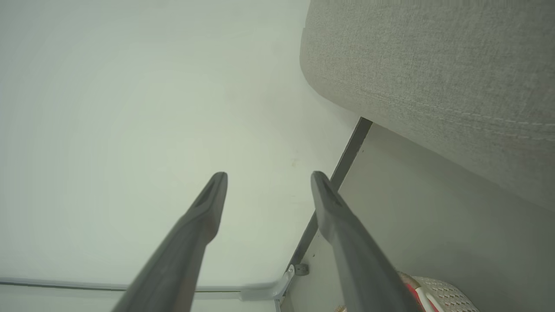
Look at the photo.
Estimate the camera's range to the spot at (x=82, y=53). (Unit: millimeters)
about 429 mm

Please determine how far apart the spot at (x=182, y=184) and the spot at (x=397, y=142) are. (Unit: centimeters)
about 63 cm

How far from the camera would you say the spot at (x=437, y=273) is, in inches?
about 17 in

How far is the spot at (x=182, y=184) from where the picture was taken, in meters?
about 0.64 m

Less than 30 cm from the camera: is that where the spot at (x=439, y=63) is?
yes

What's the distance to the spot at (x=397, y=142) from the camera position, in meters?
about 0.57 m

